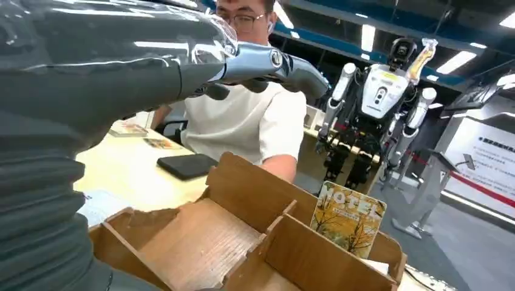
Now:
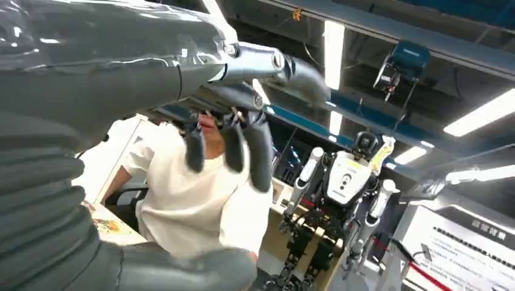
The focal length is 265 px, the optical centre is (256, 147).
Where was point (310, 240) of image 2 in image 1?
[347, 158]
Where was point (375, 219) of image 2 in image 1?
[413, 129]
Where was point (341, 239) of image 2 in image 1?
[378, 153]
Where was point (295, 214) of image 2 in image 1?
[330, 135]
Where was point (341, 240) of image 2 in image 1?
[377, 155]
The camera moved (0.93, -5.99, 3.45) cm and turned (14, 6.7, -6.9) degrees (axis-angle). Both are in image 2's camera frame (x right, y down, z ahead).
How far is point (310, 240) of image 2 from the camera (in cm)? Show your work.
In image 1: (347, 158)
Lens distortion: small
With the camera's turn undone = (347, 158) rotated by (-14, -6.7, 6.9) degrees = (311, 233)
Parallax in y = 233 − 240 = -7 px, too small to triangulate
Depth by eye ≈ 207.0 cm
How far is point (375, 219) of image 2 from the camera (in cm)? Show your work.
In image 1: (413, 129)
Lens distortion: small
With the camera's turn undone = (413, 129) rotated by (-14, -6.7, 6.9) degrees = (374, 210)
Parallax in y = 210 − 219 = -9 px, too small to triangulate
Depth by eye ≈ 185.1 cm
